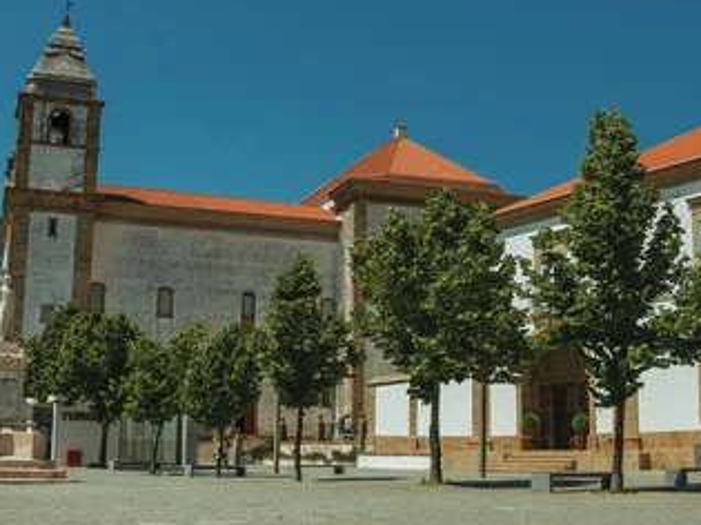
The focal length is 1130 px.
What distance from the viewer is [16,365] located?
3299cm

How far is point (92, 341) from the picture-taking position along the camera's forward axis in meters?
50.1

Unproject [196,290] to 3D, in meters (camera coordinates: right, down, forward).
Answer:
(-9.18, 1.66, 67.34)

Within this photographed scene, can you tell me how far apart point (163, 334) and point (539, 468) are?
32.9m

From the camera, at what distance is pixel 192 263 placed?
67.5 m

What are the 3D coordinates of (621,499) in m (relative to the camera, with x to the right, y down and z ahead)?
(5.33, 4.65, 22.19)

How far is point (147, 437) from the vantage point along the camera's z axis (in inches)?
2102

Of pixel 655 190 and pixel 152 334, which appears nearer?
pixel 655 190

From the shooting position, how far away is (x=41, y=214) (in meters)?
62.8

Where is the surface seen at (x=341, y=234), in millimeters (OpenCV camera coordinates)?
(-555, -1719, 69804)

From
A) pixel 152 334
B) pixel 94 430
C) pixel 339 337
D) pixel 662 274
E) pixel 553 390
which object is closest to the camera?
pixel 662 274

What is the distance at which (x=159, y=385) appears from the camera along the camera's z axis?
146ft

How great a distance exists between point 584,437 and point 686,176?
32.3ft

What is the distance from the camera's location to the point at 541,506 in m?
20.6

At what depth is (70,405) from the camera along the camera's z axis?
5093 centimetres

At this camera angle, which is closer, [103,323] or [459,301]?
[459,301]

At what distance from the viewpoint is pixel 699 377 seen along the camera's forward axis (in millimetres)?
36259

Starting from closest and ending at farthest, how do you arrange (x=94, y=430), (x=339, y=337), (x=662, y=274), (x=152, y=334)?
(x=662, y=274) → (x=339, y=337) → (x=94, y=430) → (x=152, y=334)

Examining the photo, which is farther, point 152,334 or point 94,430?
point 152,334

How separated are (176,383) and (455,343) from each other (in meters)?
16.8

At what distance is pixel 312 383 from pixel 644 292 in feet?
38.7

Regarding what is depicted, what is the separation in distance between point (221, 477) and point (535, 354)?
12.7 m

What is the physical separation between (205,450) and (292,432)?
8215mm
